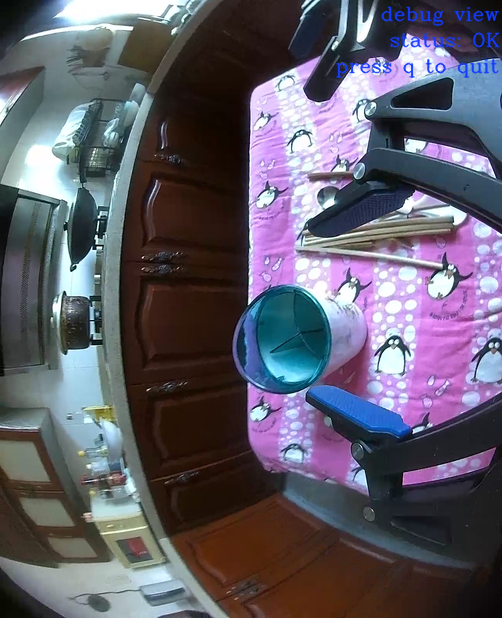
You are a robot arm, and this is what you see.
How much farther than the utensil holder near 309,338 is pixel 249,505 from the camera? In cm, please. approx. 68.5 centimetres
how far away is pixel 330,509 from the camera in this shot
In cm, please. approx. 82.6 centimetres
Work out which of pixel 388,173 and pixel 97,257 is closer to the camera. pixel 388,173
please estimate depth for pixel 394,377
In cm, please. approx. 25.5 centimetres
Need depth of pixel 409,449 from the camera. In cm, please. approx. 5.3 centimetres
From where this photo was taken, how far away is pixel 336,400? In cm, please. approx. 9.9 centimetres
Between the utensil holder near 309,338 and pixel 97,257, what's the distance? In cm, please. approx. 120.9 centimetres
